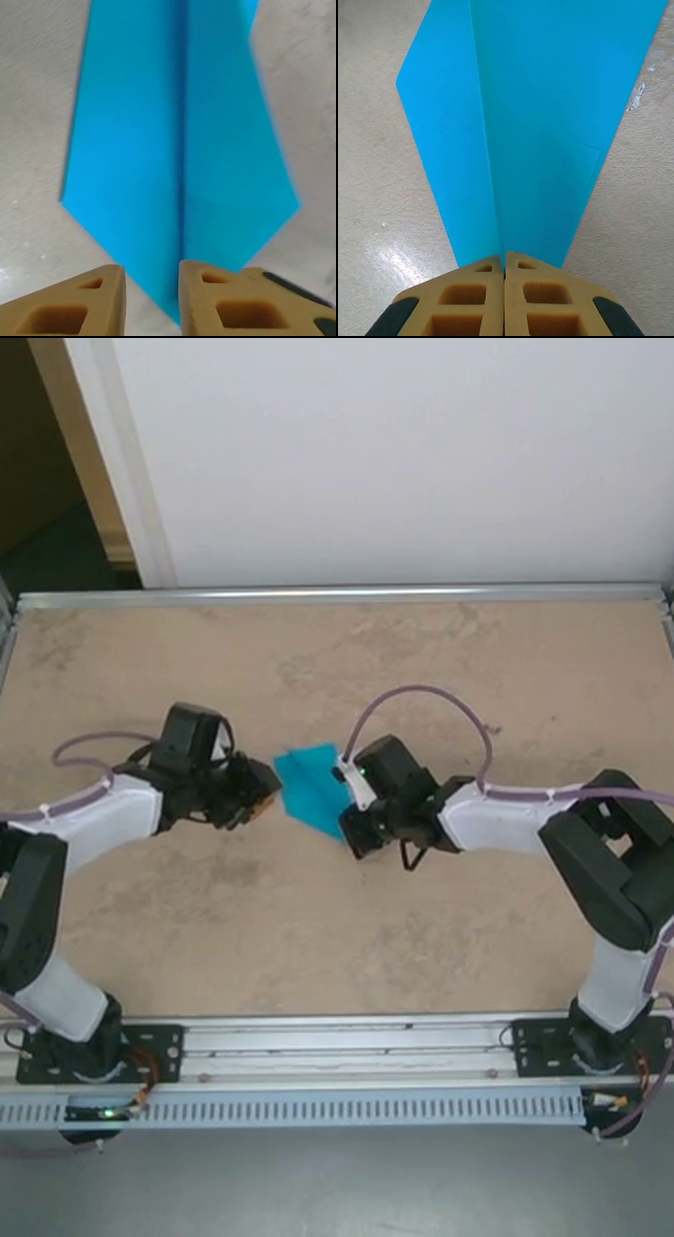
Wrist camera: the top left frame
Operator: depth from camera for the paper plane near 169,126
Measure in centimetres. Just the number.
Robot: 16.9
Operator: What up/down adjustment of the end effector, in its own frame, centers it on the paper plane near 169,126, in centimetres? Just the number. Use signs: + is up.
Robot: 0.4
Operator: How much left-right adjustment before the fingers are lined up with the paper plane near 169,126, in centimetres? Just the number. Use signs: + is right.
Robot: 0.9
